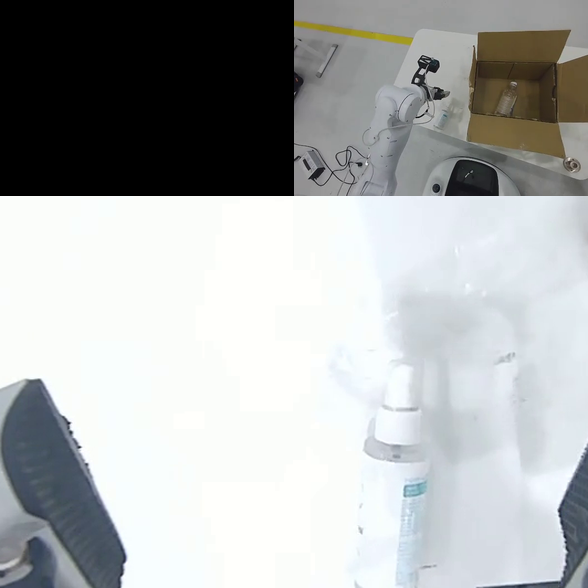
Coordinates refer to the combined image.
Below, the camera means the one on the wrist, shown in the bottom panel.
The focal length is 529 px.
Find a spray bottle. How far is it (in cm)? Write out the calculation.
Pixel: (396, 501)
Edge pixels: (360, 479), (428, 484)
Span in the image = √((428 − 360)² + (484 − 479)²) = 68 px
Actual span ≈ 3.9 cm
Distance from the camera = focal length × actual span ÷ span in the image = 529 × 3.9 ÷ 68 = 30.3 cm
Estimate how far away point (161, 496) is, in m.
0.342
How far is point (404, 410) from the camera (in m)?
0.295
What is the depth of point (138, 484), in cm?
34.2
